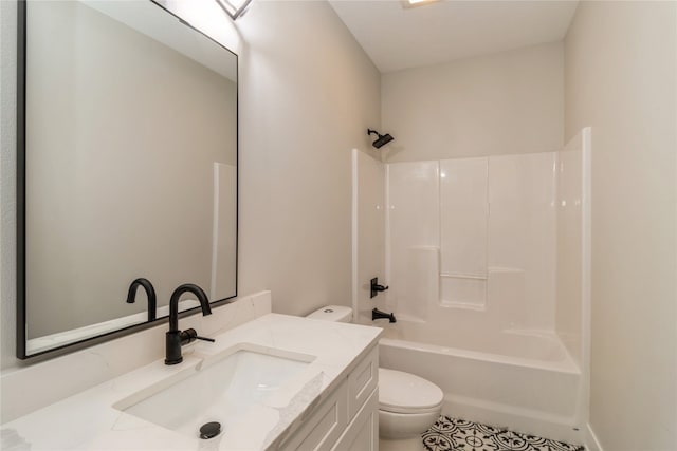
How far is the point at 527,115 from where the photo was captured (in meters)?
2.57

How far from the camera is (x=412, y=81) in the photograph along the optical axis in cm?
293

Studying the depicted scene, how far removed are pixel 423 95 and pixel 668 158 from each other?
2.10 m

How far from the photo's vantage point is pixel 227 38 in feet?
4.14

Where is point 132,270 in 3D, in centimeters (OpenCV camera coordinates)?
(-59, 13, 92)

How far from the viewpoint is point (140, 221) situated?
95 centimetres

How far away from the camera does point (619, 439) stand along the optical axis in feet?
4.69

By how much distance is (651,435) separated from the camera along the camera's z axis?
1.15m

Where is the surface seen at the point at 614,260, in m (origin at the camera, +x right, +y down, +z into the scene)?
(1.30, 0.16, 1.51)

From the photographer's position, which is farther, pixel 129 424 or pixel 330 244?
pixel 330 244

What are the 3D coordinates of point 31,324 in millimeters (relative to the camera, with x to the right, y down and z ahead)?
(-671, 217, 700)

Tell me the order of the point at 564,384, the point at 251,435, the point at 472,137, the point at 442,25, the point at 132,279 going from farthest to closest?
the point at 472,137 → the point at 442,25 → the point at 564,384 → the point at 132,279 → the point at 251,435

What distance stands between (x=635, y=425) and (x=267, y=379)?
146cm

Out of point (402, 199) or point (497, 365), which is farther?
point (402, 199)

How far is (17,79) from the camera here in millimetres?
690

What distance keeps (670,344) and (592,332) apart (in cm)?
88

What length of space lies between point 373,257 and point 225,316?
1.68m

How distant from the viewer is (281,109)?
1589mm

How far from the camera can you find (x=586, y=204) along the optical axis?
187 centimetres

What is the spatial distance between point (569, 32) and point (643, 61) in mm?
1402

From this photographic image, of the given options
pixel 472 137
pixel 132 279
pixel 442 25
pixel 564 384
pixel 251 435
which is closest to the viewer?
pixel 251 435

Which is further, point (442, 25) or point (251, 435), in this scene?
point (442, 25)

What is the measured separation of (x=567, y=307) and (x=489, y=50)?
2.06 m
